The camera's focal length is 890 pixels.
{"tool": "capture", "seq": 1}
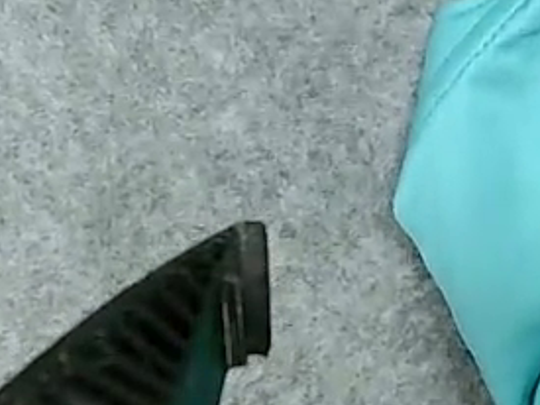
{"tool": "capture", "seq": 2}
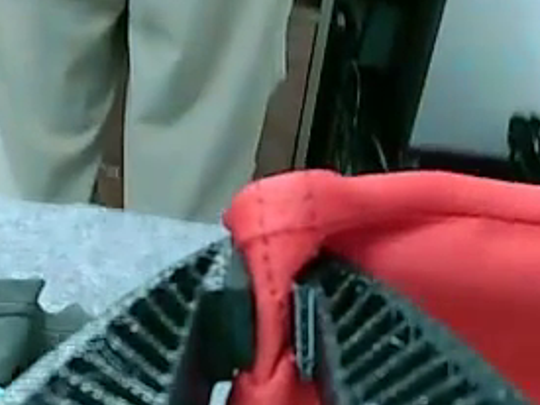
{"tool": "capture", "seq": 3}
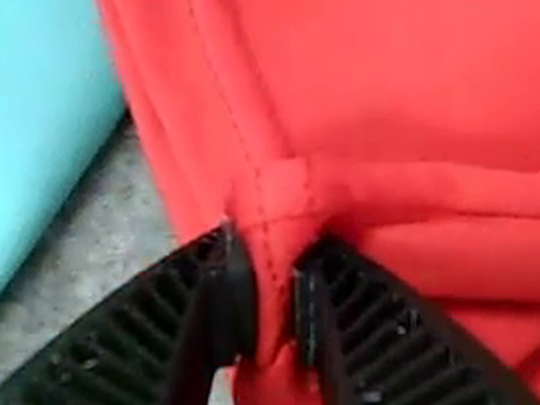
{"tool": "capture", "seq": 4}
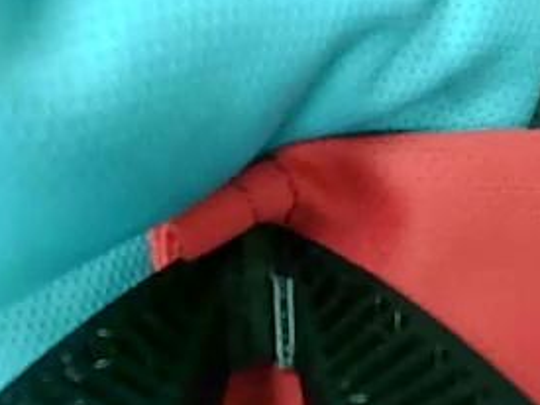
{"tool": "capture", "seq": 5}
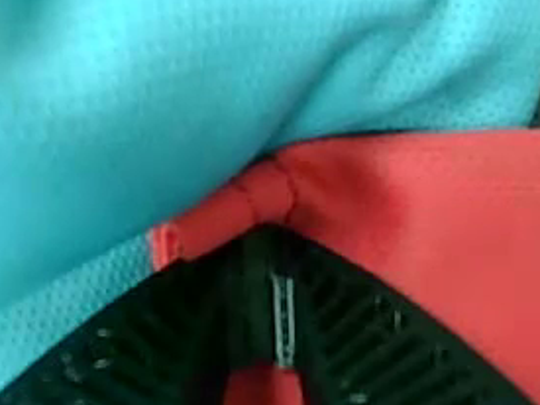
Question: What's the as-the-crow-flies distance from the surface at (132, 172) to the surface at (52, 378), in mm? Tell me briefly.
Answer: Somewhere around 26 millimetres.

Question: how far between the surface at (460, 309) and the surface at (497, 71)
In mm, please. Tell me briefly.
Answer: It's about 33 millimetres.

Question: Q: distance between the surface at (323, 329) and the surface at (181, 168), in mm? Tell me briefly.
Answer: Just about 28 millimetres.

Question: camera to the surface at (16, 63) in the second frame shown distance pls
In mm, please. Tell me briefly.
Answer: 825 millimetres.

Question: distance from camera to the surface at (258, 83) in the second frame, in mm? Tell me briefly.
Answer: 837 millimetres.

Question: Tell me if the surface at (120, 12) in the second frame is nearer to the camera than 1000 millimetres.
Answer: yes

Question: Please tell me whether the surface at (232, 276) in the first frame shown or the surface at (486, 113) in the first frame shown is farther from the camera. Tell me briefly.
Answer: That's the surface at (486, 113) in the first frame shown.

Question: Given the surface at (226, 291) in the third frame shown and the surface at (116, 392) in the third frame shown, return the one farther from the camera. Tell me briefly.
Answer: The surface at (226, 291) in the third frame shown is more distant.

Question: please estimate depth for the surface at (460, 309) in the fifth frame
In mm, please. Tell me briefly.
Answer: 123 millimetres.

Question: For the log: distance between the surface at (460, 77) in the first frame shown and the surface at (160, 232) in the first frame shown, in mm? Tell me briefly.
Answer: About 87 millimetres, straight-line.

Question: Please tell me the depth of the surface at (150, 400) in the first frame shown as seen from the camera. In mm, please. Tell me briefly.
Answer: The depth is 98 millimetres.

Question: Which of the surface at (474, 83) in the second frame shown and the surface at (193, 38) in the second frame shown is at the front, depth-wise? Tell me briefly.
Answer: The surface at (193, 38) in the second frame shown, I think.

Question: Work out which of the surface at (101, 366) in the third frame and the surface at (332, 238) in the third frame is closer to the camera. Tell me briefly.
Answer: That's the surface at (101, 366) in the third frame.

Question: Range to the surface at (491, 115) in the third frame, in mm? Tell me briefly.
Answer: Close to 147 millimetres.

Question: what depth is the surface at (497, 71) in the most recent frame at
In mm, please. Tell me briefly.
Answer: Roughly 121 millimetres from the viewpoint.

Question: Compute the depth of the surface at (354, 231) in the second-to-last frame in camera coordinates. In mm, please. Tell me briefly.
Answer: It's about 126 millimetres away.

